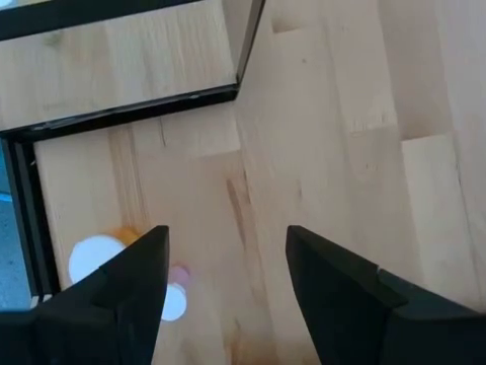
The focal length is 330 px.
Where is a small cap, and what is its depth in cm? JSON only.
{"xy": [174, 310], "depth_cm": 24.5}
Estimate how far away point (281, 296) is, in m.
0.303
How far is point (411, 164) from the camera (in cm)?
29.0
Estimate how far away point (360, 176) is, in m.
0.293
